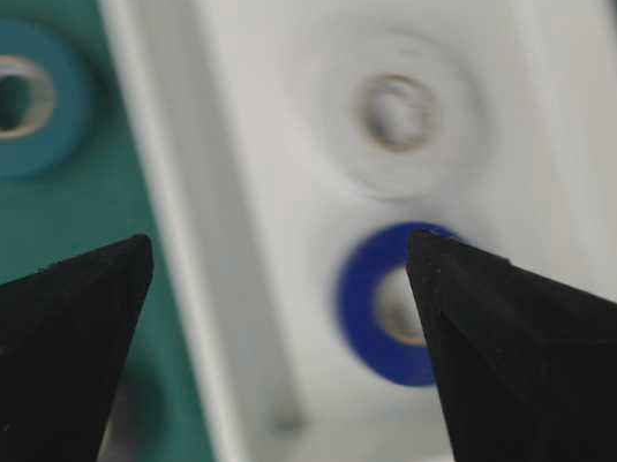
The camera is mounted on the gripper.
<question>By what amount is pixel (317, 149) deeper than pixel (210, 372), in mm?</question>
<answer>47</answer>
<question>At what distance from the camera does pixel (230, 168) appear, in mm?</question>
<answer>353</answer>
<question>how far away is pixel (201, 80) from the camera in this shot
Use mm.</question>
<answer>354</answer>
